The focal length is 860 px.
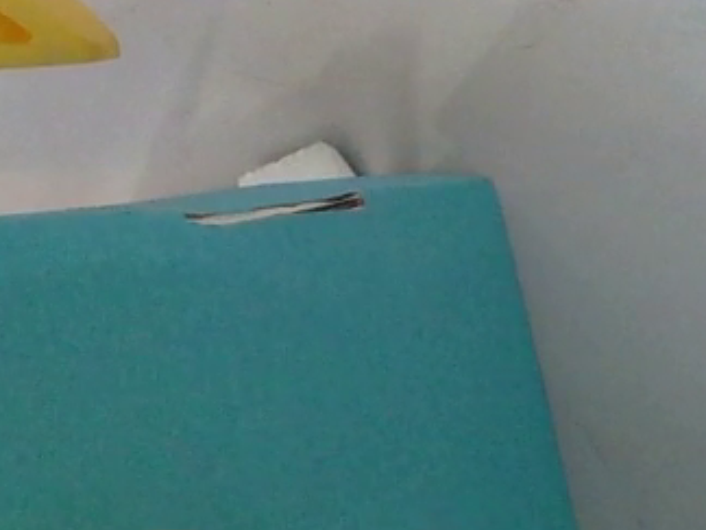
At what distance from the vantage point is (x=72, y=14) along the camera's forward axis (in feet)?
0.416

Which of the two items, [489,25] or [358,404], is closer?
[358,404]

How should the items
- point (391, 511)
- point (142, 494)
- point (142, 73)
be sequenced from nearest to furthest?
point (142, 494)
point (391, 511)
point (142, 73)

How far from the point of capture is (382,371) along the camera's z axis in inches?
5.66

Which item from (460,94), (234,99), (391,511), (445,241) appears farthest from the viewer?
(234,99)

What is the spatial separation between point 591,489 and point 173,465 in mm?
98

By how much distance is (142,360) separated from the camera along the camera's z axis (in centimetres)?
11.0

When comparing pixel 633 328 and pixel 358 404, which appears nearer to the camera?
pixel 358 404

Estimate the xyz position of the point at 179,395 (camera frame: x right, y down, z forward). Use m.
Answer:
(-0.023, 0.017, 0.113)

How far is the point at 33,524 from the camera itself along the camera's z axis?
0.095 metres

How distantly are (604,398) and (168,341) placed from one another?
3.70 inches

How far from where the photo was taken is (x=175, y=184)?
0.262 metres

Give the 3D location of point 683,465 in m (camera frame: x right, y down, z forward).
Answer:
(0.060, 0.037, 0.161)

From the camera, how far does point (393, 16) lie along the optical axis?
195 millimetres

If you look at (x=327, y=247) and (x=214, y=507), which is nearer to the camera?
(x=214, y=507)

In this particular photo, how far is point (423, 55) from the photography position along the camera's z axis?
7.49 inches

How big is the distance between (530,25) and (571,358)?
0.066 meters

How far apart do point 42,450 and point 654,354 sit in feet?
0.368

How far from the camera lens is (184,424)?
112 mm

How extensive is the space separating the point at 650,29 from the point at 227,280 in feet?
0.291

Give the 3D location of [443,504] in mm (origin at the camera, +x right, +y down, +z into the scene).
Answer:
(15, 41, 146)

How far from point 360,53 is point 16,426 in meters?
0.133

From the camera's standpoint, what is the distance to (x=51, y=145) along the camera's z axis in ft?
1.036
